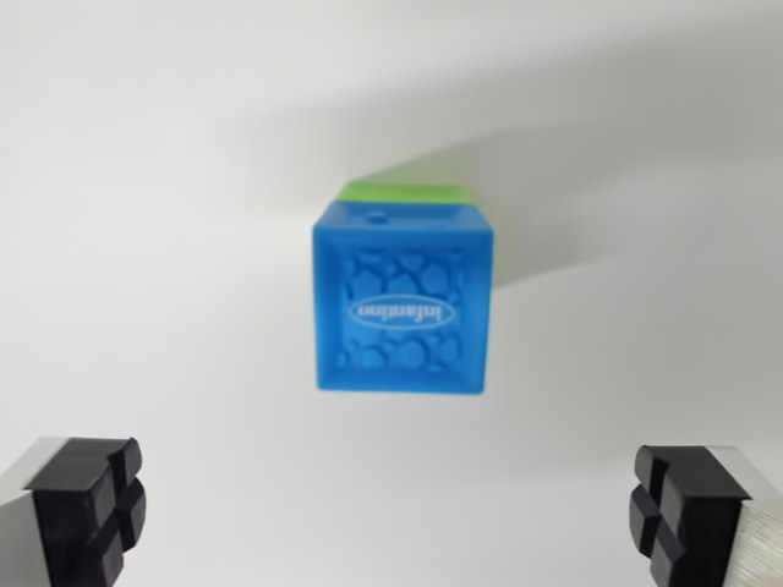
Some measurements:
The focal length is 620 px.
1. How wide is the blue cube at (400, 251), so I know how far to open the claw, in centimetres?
about 5.2 cm
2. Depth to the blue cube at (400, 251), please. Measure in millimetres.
about 184 mm
